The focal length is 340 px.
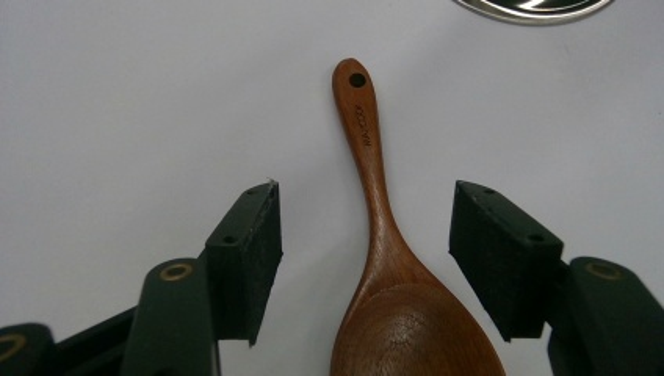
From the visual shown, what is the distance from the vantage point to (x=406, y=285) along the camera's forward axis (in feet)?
0.501

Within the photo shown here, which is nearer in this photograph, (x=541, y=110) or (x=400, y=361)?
(x=400, y=361)

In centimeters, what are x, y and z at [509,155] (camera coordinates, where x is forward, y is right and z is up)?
(18.6, 9.7, 1.8)

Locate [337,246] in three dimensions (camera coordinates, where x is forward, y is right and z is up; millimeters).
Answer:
(173, 3, -30)

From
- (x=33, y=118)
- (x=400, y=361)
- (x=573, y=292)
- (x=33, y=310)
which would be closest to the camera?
(x=573, y=292)

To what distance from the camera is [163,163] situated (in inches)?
7.45

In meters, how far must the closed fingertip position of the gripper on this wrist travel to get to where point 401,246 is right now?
0.054

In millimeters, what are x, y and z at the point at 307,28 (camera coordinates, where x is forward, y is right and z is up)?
(214, -15, 101)

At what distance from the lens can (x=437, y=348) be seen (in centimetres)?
14.4

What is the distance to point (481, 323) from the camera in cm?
15.8

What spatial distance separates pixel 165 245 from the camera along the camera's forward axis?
0.176m

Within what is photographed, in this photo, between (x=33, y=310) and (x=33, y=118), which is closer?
(x=33, y=310)

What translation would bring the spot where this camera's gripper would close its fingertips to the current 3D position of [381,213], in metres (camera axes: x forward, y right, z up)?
(0.052, 0.014, -0.005)

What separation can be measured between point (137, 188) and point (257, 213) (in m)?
0.133

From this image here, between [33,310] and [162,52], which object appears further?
[162,52]

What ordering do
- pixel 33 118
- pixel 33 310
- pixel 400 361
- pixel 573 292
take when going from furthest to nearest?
pixel 33 118 > pixel 33 310 > pixel 400 361 > pixel 573 292

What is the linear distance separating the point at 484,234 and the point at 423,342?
8.2 centimetres

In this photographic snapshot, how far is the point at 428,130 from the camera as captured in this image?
191 millimetres

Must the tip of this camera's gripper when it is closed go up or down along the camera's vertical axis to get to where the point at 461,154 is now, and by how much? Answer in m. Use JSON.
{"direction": "up", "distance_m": 0.026}

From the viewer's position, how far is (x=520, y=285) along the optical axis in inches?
2.78

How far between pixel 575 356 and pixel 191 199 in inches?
6.79

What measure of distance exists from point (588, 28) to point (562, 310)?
22.0cm

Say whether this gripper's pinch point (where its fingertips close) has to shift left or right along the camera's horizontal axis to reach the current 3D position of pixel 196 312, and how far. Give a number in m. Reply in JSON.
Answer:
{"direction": "left", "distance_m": 0.032}

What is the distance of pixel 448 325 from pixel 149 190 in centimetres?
16.5

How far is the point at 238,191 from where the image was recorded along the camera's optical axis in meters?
0.183

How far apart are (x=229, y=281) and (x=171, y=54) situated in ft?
0.629

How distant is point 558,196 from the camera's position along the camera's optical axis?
178mm
